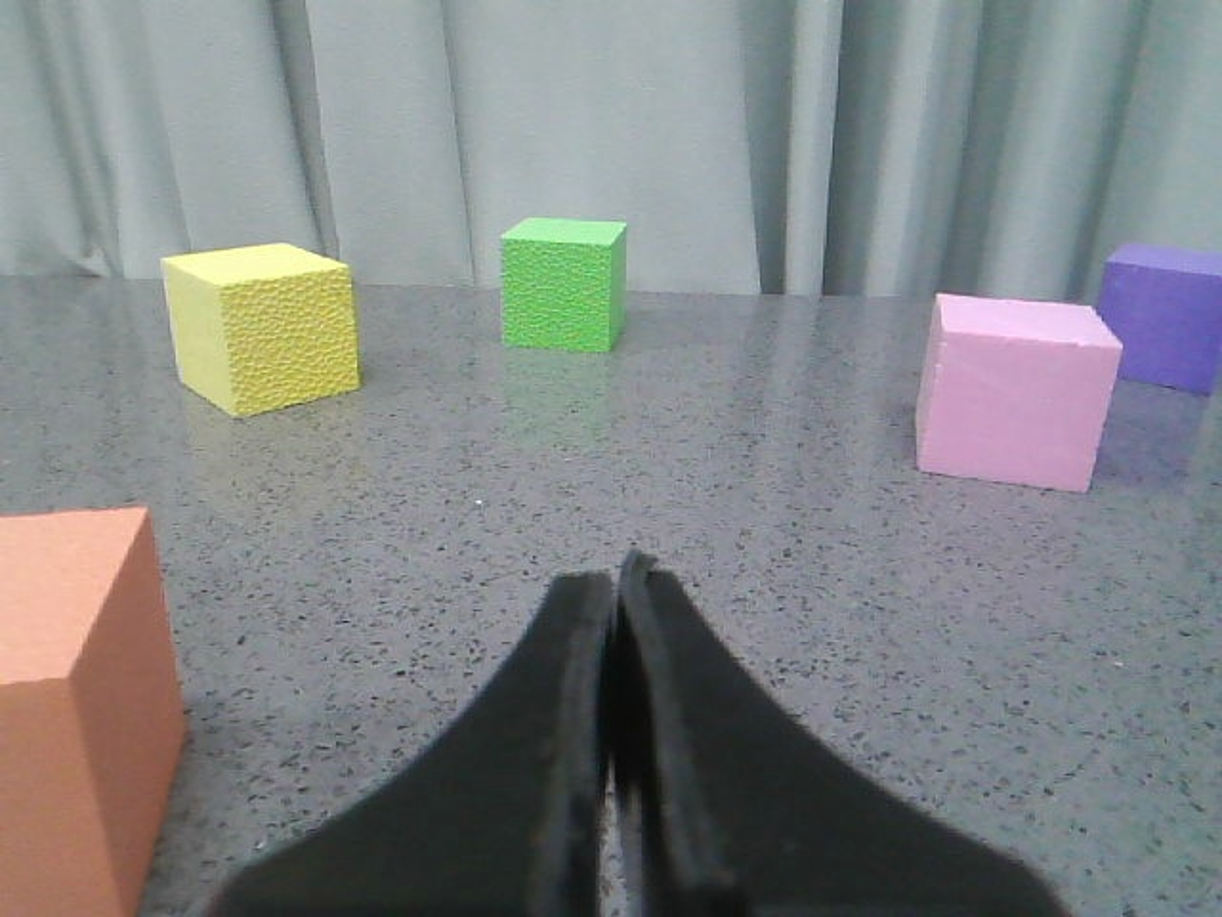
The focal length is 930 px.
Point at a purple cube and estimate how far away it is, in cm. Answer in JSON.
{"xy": [1159, 297], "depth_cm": 47.4}
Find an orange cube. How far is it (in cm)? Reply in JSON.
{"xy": [90, 698], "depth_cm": 16.3}
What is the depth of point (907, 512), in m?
0.35
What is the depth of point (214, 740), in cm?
22.7
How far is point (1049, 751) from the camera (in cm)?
23.1
